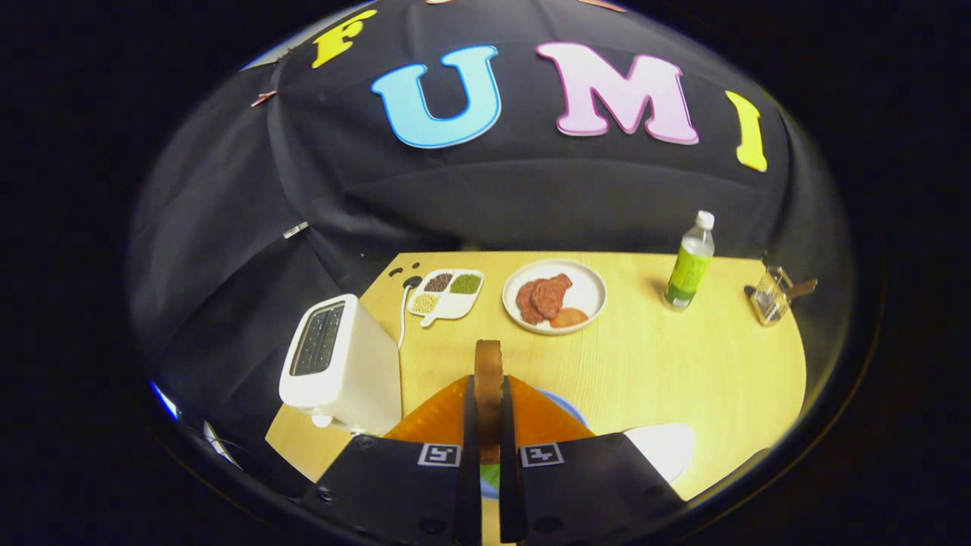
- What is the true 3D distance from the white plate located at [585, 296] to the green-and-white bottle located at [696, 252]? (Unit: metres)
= 0.237
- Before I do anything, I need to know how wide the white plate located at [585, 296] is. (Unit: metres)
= 0.202
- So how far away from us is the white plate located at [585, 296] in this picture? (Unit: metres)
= 0.464
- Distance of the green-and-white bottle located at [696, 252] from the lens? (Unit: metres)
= 0.291
